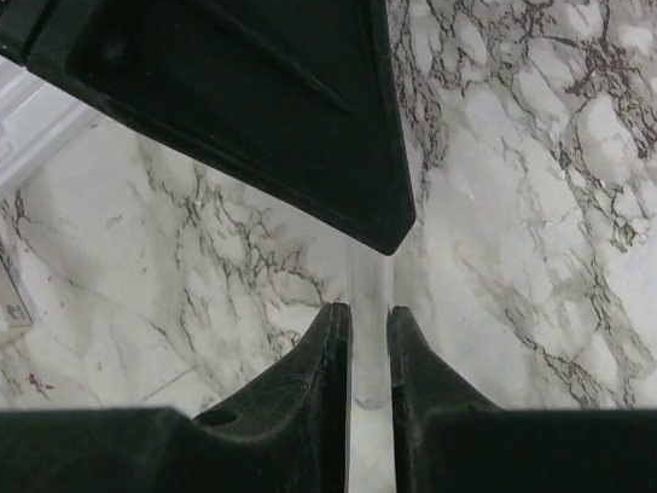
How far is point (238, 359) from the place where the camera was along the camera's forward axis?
248 mm

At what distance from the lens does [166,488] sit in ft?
0.118

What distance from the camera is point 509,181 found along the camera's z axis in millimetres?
225

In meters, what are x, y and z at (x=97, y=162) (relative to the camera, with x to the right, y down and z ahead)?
(-0.113, -0.041, 0.273)

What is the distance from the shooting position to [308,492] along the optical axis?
6.7 centimetres

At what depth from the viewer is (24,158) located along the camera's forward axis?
10.69 inches

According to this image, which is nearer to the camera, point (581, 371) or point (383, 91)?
point (383, 91)

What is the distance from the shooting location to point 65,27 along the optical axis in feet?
0.271

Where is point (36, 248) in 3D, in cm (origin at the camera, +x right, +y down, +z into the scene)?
(-14.3, 0.1, 27.7)

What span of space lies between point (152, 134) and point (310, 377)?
5.0 cm

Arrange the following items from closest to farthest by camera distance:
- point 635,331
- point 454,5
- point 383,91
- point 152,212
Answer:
point 383,91 → point 635,331 → point 454,5 → point 152,212

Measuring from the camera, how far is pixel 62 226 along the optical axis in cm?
27.5

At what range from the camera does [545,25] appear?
22.7 cm

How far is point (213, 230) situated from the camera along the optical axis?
256mm

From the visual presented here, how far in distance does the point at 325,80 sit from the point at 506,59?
0.156m

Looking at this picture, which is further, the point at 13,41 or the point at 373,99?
the point at 373,99

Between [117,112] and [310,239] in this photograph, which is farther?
[310,239]

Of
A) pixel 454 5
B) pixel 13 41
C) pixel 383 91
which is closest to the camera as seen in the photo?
pixel 13 41

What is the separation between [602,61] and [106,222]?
24.4 cm

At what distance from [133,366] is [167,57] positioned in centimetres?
19.8

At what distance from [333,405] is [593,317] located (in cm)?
16.5

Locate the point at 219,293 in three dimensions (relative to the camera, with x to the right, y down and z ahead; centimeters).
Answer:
(-5.0, 2.2, 25.3)
